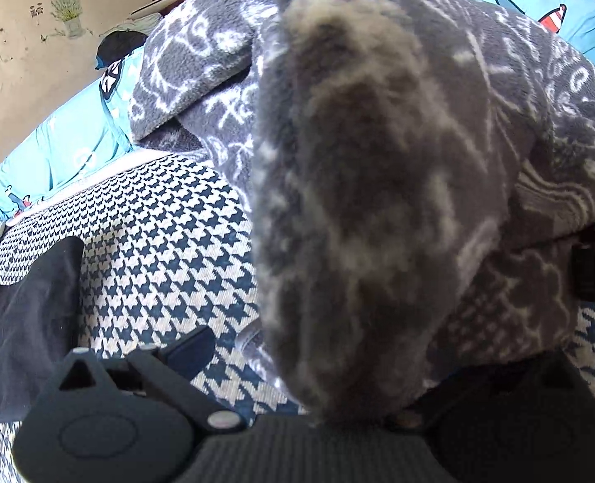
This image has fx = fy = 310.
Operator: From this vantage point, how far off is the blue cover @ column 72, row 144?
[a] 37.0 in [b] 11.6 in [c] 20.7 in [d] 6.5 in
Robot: [c] 20.7 in
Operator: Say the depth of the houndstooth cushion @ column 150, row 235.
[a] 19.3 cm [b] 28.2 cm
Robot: [b] 28.2 cm
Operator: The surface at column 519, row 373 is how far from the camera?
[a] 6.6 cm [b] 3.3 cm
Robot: [a] 6.6 cm
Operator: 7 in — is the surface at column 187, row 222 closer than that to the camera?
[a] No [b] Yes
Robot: [a] No
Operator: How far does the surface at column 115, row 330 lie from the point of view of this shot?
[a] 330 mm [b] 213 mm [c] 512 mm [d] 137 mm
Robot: [b] 213 mm
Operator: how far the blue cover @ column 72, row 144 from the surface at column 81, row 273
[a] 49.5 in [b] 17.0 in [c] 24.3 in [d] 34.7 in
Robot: [b] 17.0 in
